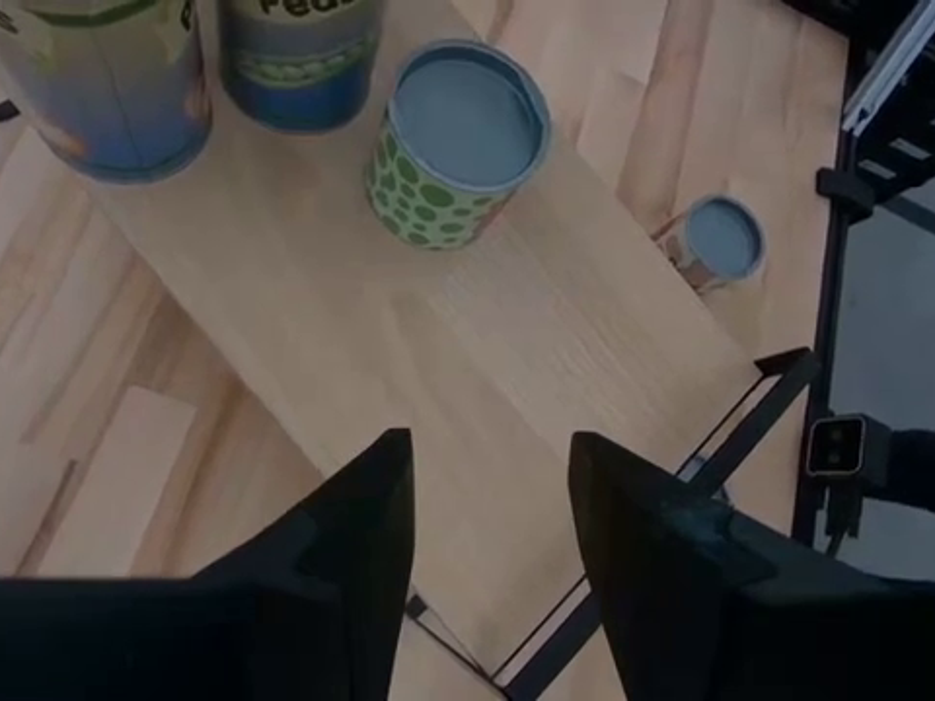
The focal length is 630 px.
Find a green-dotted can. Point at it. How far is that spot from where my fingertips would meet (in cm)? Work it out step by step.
Where the fingertips would meet: at (505, 467), depth ≈ 11.0 cm
Green-dotted can: at (466, 127), depth ≈ 24.0 cm
Forward = object depth - fingertip depth = 24.0 - 11.0 = 13.0 cm
Right of the fingertips ≈ -0.2 cm
Down from the fingertips ≈ -10.7 cm
Total distance = √(forward² + right² + down²) = √(13.0² + (-0.2)² + (-10.7)²) = 16.8 cm
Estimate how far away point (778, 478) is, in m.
0.48
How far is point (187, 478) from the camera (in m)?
0.37
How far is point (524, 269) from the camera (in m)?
0.29
